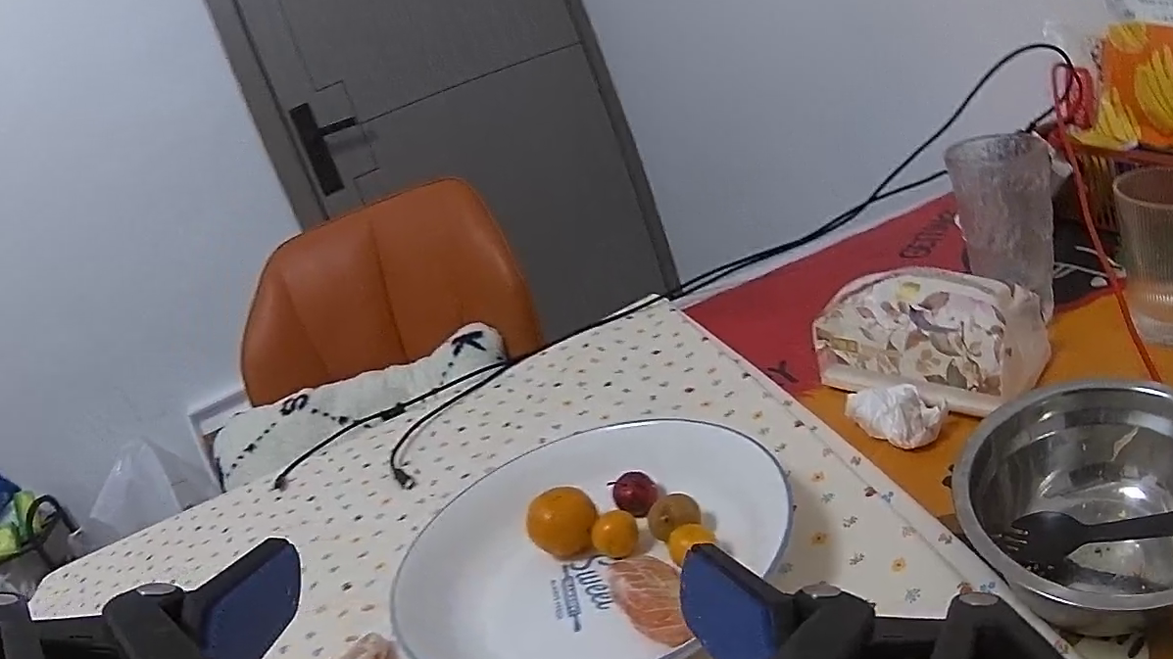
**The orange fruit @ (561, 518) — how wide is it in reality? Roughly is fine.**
about 36 millimeters

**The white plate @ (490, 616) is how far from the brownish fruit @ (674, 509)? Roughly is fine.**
about 113 millimeters

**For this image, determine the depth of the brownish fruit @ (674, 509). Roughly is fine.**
about 361 millimeters

